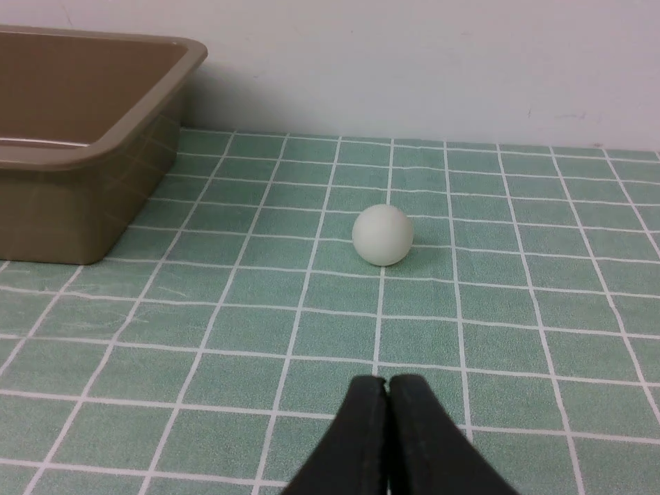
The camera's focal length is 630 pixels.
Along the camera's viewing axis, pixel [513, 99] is 22.0 inches out.
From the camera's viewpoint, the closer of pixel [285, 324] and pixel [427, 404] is pixel [427, 404].
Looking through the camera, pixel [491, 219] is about 18.6 inches away.
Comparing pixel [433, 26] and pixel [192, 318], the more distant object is pixel [433, 26].
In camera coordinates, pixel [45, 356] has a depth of 13.8 inches.
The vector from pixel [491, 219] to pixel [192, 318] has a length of 9.2 inches.
